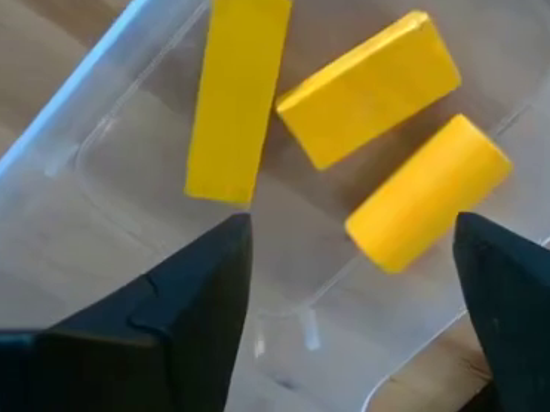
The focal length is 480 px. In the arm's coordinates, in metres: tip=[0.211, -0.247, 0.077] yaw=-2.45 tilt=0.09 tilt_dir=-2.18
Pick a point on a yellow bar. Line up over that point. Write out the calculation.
Yellow bar: pixel (457, 169)
Spot straight below the gripper: (327, 141)
Offset right in the image ≈ 0.047 m
Offset up in the image ≈ -0.010 m
Image right, in the arm's axes = (cos(yaw), sin(yaw)) = (cos(-2.45), sin(-2.45)) = (-0.770, -0.638)
Image up, in the arm's axes = (-sin(yaw), cos(yaw)) = (0.638, -0.770)
Move = offset right · image right + offset up · image up = 0.047 · (-0.770, -0.638) + (-0.010) · (0.638, -0.770) = (-0.043, -0.022) m
Target = tip + move = (0.211, -0.247) + (-0.043, -0.022) = (0.168, -0.269) m
Length of the move = √((-0.043)² + (-0.022)²) = 0.048 m
Already lined up (within 0.02 m)? 0.048 ≥ 0.02, so no
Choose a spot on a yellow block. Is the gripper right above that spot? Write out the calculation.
Yellow block: pixel (249, 8)
Spot straight below the gripper: (327, 141)
Offset right in the image ≈ -0.026 m
Offset up in the image ≈ 0.046 m
Image right, in the arm's axes = (cos(yaw), sin(yaw)) = (cos(-2.45), sin(-2.45)) = (-0.770, -0.638)
Image up, in the arm's axes = (-sin(yaw), cos(yaw)) = (0.638, -0.770)
Move = offset right · image right + offset up · image up = -0.026 · (-0.770, -0.638) + 0.046 · (0.638, -0.770) = (0.049, -0.019) m
Target = tip + move = (0.211, -0.247) + (0.049, -0.019) = (0.260, -0.266) m
Length of the move = √(0.049² + (-0.019)²) = 0.053 m
Lined up (within 0.02 m)? 0.053 ≥ 0.02, so no
